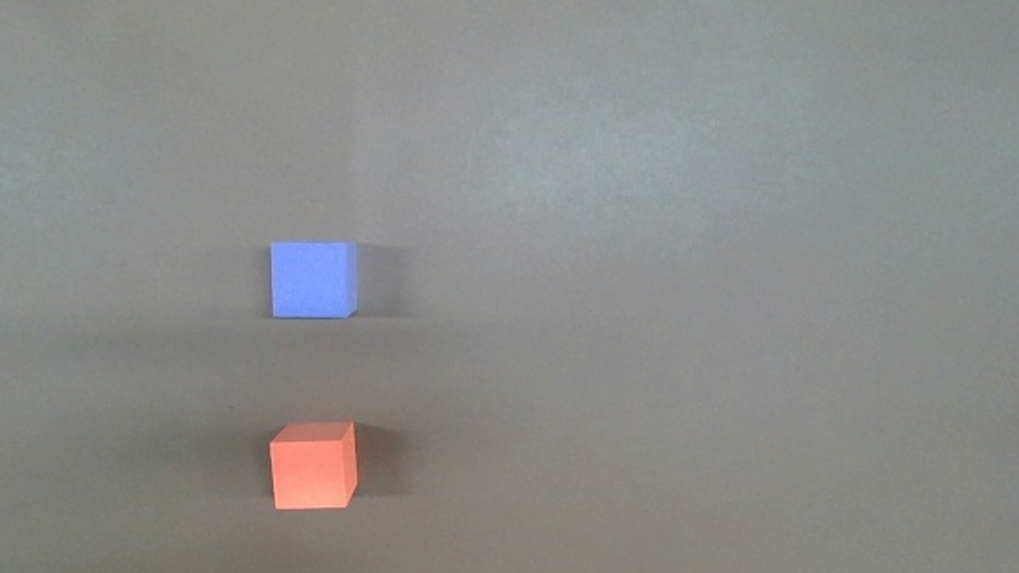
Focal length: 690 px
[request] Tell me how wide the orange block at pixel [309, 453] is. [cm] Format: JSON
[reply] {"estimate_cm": 7.1}
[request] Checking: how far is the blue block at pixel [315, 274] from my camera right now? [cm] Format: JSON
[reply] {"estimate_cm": 54.7}
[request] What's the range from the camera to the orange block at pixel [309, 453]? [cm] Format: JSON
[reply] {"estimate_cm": 58.1}
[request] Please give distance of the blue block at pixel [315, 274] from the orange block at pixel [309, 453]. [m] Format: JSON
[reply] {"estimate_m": 0.152}
